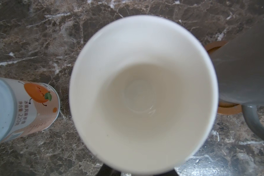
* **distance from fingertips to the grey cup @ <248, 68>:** 11.9 centimeters
